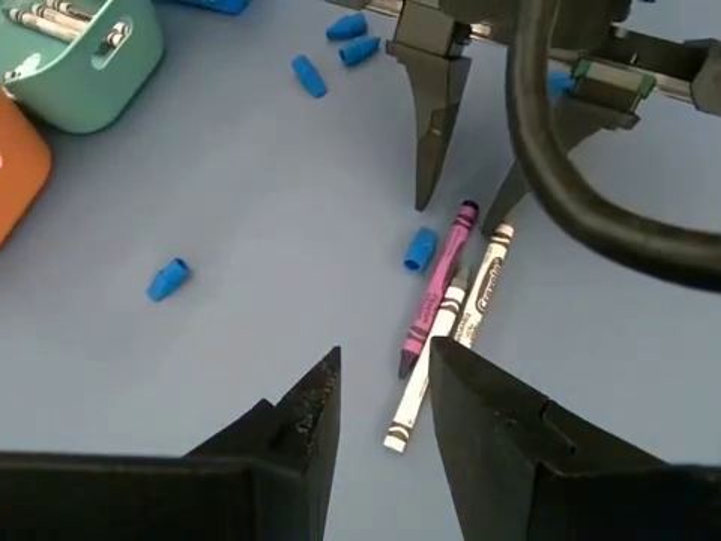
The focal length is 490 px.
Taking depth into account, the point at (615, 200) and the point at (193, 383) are 9 in apart.
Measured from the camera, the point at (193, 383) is 9 in away.
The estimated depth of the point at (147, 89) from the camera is 11 in.
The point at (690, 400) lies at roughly 8 in from the camera.
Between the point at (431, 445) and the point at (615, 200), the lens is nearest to the point at (431, 445).
